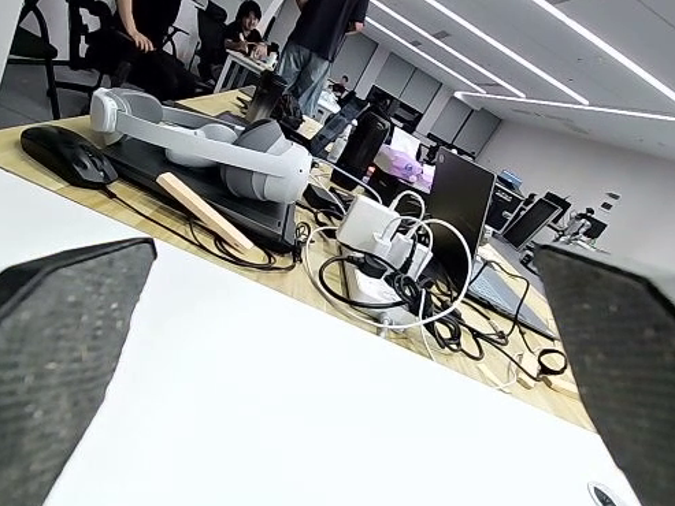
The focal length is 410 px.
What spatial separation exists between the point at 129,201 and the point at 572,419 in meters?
0.636

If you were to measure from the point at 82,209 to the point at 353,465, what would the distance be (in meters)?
0.339

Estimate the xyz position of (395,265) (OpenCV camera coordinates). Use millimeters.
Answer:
(80, 18, 575)

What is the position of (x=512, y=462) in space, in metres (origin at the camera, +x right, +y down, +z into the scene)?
(0.166, 0.198, 0.394)

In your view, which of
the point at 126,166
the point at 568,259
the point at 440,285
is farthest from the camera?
the point at 440,285

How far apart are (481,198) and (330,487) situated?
2.157ft

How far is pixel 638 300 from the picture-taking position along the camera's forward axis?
6.1 centimetres

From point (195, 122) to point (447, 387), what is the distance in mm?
561

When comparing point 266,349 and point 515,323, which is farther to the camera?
point 515,323

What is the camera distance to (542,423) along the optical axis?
49.7 centimetres

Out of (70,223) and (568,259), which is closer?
(568,259)

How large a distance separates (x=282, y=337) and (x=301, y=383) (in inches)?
2.26

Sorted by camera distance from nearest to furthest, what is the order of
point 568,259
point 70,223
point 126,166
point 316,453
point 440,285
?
point 568,259 < point 316,453 < point 70,223 < point 126,166 < point 440,285

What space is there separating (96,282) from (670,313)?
0.087 metres

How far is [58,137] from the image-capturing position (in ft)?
1.521

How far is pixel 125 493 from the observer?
21.0 cm

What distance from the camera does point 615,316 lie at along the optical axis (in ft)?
0.215

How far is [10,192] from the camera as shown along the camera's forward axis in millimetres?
373

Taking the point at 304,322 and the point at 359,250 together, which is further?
the point at 359,250

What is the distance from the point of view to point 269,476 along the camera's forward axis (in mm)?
256

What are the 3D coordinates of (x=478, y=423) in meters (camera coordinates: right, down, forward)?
(0.145, 0.175, 0.427)

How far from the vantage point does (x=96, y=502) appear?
0.199 m

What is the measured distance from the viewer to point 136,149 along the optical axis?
55.6cm
